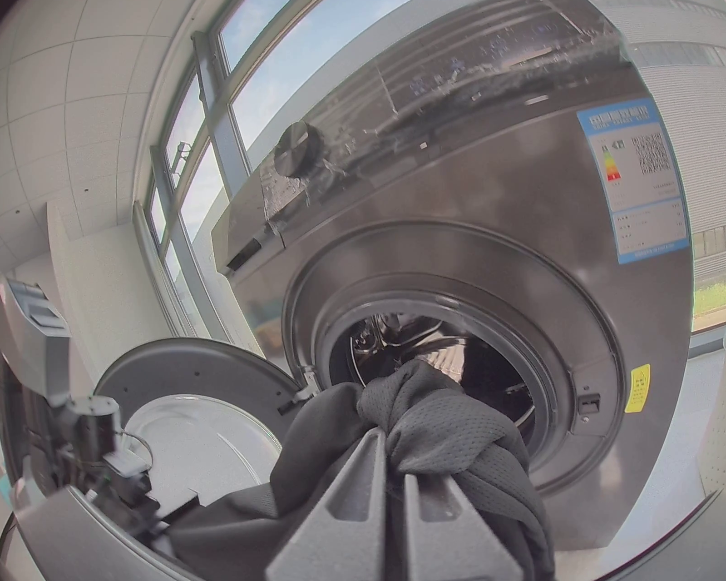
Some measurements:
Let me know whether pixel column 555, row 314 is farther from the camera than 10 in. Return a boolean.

False

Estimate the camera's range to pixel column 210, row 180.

63.2 in.

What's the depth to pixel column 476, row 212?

6.2 in.

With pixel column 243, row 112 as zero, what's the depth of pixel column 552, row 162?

-43.6 in.

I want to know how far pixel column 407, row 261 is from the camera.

8.4 in.

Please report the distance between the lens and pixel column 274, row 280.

12.7 in.

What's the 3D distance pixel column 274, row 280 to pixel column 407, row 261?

7.8 in.

